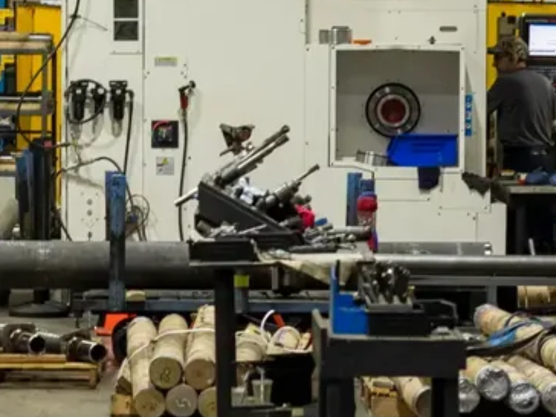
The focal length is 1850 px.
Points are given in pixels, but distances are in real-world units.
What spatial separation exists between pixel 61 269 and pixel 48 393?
0.95 metres

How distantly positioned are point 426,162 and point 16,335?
8.86 feet

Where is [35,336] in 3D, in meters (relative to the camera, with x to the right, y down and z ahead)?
(-1.09, 0.58, 8.29)

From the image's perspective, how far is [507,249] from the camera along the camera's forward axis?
399 inches

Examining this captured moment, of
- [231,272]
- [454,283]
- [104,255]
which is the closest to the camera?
[231,272]

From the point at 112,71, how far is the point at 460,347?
520 cm

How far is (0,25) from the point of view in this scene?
17866 millimetres

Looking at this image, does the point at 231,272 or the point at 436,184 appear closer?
the point at 231,272

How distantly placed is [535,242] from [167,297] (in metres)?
2.23

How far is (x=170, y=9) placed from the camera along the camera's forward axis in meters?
9.68

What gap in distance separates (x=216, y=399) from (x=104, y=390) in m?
1.80

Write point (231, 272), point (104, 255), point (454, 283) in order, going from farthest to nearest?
point (104, 255)
point (454, 283)
point (231, 272)

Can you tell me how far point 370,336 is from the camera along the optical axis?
4.81 metres

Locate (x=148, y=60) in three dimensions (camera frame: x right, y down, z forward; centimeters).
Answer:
(-68, -78, 969)

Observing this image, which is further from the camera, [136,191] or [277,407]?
[136,191]

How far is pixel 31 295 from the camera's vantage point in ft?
34.3

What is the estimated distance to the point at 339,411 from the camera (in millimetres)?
4928

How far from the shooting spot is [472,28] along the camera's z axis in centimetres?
985

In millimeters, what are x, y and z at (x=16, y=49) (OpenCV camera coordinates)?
(-1505, -915, 10543)

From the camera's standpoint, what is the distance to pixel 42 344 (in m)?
8.30

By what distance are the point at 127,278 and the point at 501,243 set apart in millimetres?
2323

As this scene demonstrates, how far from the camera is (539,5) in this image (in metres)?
12.2

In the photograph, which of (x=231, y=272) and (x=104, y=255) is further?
(x=104, y=255)
